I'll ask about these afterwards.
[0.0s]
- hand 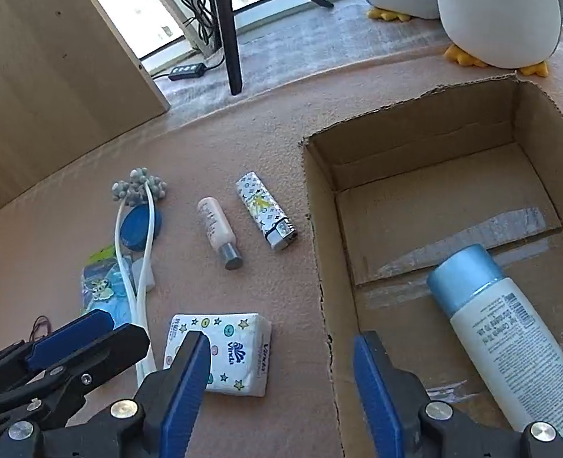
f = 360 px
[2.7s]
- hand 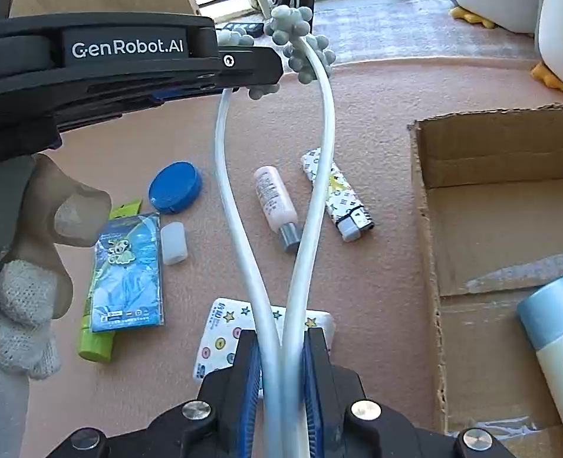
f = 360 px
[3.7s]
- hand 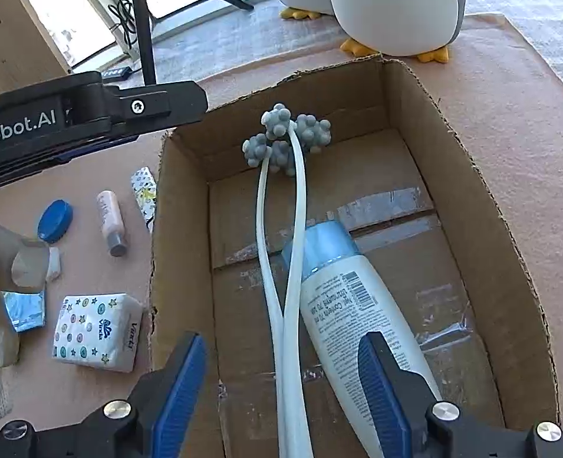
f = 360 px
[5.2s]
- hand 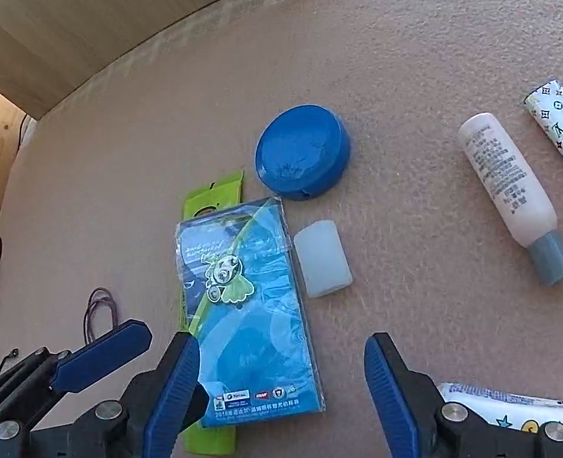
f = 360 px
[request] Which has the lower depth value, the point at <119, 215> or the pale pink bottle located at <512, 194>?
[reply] pale pink bottle located at <512, 194>
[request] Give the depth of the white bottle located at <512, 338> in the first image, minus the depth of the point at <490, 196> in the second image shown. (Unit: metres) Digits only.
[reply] -0.066
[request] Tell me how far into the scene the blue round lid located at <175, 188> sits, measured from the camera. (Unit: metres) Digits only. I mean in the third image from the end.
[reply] 0.306
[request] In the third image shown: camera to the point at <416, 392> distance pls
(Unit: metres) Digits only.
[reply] 0.080
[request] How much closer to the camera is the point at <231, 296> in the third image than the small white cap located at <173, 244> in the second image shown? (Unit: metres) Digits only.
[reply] 0.044
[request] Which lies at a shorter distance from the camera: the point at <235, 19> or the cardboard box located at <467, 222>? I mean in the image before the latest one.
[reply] cardboard box located at <467, 222>
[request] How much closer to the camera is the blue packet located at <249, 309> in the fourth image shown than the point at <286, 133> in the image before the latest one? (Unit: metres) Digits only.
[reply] 0.064
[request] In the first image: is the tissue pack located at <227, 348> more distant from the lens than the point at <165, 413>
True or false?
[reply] True.
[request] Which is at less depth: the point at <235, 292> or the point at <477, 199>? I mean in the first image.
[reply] point at <477, 199>
